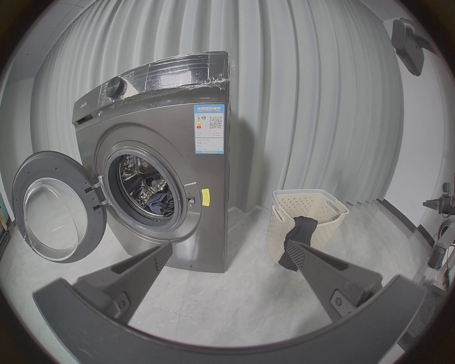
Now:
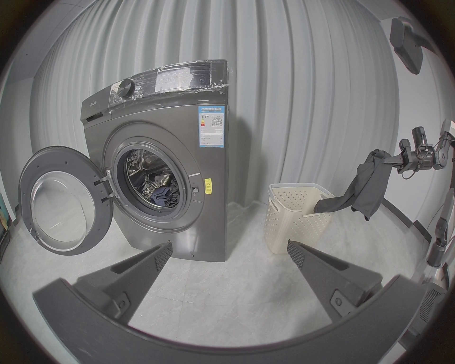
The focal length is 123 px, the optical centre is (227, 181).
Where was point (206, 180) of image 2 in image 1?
[203, 190]
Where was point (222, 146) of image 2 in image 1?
[221, 151]
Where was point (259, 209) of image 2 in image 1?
[261, 215]
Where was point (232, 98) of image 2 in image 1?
[234, 98]
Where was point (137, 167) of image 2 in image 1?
[133, 171]
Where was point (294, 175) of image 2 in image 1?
[298, 180]
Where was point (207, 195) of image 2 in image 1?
[204, 206]
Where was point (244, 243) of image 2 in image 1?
[245, 252]
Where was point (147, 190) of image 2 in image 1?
[143, 196]
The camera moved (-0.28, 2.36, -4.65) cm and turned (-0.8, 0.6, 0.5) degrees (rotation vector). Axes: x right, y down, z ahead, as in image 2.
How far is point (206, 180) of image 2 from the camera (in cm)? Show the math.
Same point in image 1: (203, 190)
Lens distortion: small
With the camera's turn undone = (203, 190) rotated by (0.8, -0.6, -0.5) degrees = (202, 189)
Disparity in y = 189 - 180 = 9 px, too small to triangulate
Estimated depth: about 37.0 cm
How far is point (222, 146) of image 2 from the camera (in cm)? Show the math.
Same point in image 1: (221, 151)
Lens distortion: small
With the camera's turn undone = (221, 151) rotated by (0.8, -0.6, -0.5) degrees = (219, 149)
Disparity in x = 219 - 222 = -3 px, too small to triangulate
Estimated depth: about 32.6 cm
